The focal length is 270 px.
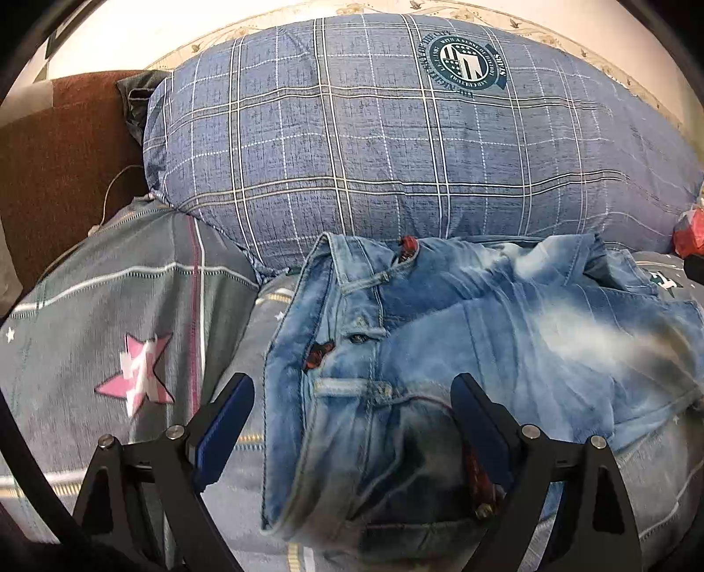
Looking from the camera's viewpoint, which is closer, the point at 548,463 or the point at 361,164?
the point at 548,463

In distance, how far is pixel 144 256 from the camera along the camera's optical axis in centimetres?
25.9

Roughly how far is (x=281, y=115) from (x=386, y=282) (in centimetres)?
29.2

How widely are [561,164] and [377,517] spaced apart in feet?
1.78

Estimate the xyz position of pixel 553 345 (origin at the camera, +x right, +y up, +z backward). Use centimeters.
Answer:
(17.0, -3.7, -17.6)

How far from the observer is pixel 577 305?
19.3 cm

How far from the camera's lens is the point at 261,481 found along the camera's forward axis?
156mm

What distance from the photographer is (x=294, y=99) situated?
0.31 m

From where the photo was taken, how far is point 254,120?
0.32 metres

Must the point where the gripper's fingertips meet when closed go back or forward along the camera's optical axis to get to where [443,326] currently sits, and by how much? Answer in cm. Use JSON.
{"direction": "forward", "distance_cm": 7.1}

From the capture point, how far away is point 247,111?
318 millimetres

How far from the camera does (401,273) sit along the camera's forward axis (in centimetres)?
31.3

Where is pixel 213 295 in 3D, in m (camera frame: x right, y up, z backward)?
(-0.162, 0.007, -0.288)

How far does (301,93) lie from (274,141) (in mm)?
88

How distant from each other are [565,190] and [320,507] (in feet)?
1.78

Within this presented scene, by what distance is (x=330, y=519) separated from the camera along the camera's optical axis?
0.371 feet

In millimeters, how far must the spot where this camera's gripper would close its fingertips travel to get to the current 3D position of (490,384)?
103

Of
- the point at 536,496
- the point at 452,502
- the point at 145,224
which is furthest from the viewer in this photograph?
the point at 145,224

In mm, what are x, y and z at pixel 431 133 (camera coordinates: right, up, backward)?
(117, 245, -325)

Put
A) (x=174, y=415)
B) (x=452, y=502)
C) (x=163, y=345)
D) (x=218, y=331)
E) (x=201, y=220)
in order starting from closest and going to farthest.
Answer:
(x=452, y=502), (x=174, y=415), (x=163, y=345), (x=218, y=331), (x=201, y=220)

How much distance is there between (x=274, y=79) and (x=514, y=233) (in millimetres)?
459

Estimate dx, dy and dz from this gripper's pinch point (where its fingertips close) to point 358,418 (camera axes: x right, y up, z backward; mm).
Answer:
(5, -41, -32)

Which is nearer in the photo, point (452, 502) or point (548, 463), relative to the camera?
point (548, 463)

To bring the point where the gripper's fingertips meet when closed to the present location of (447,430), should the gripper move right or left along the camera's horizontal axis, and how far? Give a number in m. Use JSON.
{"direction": "right", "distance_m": 0.059}

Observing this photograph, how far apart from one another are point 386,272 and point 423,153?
19.0 centimetres

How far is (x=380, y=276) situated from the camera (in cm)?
31.2
